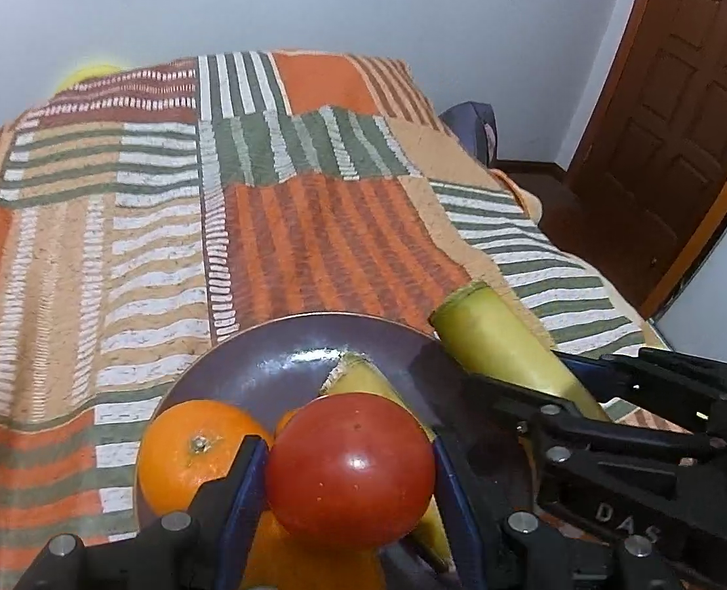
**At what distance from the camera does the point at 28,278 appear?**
22.3 centimeters

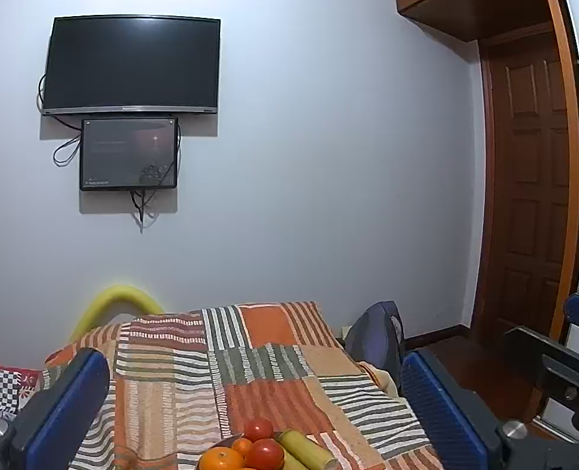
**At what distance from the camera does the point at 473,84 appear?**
212.6 centimeters

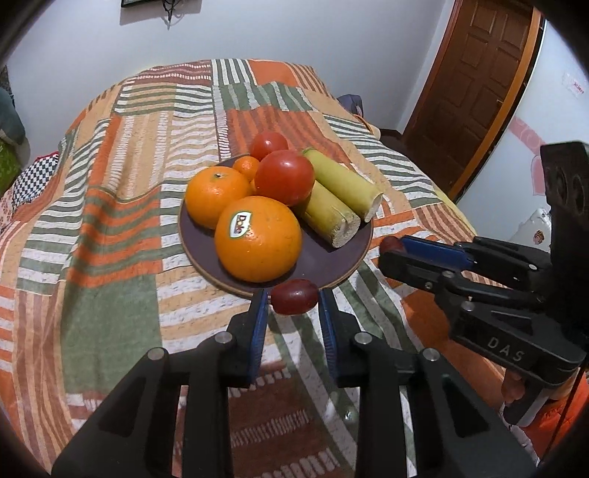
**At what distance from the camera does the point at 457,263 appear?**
12.4 centimeters

